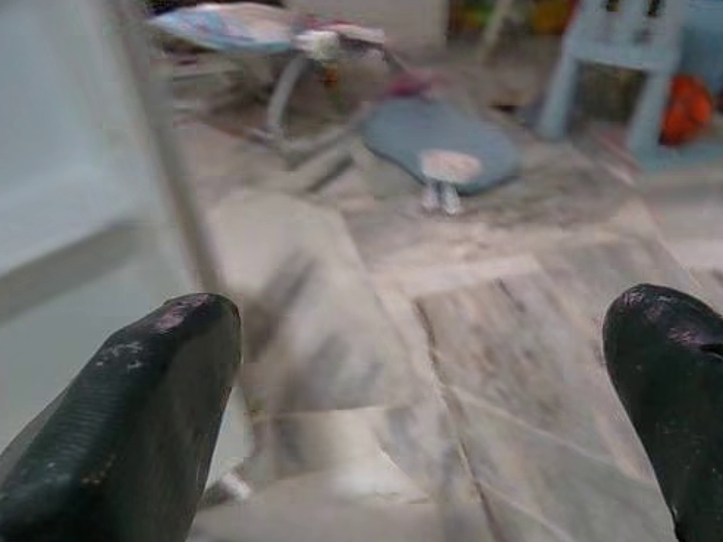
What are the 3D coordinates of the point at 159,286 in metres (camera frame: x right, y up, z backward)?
(-0.177, -0.014, -0.530)

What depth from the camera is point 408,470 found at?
0.94m

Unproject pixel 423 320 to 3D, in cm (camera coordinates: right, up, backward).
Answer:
(12.3, -10.0, -118.6)

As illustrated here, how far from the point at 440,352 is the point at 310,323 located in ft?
0.87

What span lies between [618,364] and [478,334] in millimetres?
1073

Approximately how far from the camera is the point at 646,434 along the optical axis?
88mm

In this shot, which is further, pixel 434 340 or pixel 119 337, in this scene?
pixel 434 340

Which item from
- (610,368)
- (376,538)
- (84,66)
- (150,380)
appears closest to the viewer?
(150,380)

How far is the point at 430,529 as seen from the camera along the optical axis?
2.871ft

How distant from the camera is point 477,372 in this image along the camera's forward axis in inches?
42.61

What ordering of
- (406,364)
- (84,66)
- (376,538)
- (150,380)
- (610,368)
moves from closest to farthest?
(150,380) < (610,368) < (84,66) < (376,538) < (406,364)

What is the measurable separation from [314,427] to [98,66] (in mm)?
724

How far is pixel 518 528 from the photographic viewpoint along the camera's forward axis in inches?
34.25

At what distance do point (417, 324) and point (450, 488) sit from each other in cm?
35.0

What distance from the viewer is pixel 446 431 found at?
99.5 centimetres

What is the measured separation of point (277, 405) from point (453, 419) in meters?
0.31

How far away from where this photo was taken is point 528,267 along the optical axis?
129.4cm

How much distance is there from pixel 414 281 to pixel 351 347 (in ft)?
0.73

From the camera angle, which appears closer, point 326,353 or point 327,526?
point 327,526

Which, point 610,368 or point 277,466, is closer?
point 610,368

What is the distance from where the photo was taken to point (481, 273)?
128.2cm

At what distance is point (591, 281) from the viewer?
1254 millimetres

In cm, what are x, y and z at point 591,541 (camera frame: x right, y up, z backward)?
(34.1, -40.2, -85.1)
